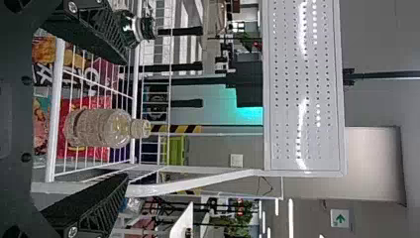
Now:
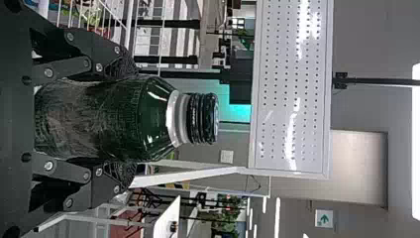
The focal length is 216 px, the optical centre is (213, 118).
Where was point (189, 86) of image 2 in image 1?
[195, 93]
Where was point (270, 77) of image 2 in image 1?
[281, 78]
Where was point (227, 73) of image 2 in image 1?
[232, 77]
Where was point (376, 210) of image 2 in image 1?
[394, 207]
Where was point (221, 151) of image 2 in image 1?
[230, 155]
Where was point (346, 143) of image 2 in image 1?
[358, 139]
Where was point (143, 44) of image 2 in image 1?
[147, 53]
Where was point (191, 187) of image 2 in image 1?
[203, 193]
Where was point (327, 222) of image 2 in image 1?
[343, 222]
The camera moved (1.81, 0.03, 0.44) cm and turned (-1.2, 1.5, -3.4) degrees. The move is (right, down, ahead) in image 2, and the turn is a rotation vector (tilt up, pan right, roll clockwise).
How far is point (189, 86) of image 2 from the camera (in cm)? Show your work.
Match in image 1: (195, 93)
Lens distortion: small
Corrected for the turn = (195, 93) rotated by (1.2, -1.5, 3.4) degrees = (191, 87)
Disparity in x = 191 - 189 = 2 px, too small to triangulate
Depth by eye ≈ 232.7 cm
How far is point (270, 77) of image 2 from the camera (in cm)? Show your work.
Match in image 1: (281, 78)
Lens distortion: small
Corrected for the turn = (281, 78) rotated by (1.2, -1.5, 3.4) degrees = (277, 78)
Disparity in x = 277 - 270 = 7 px, too small to triangulate
Depth by eye ≈ 53.8 cm
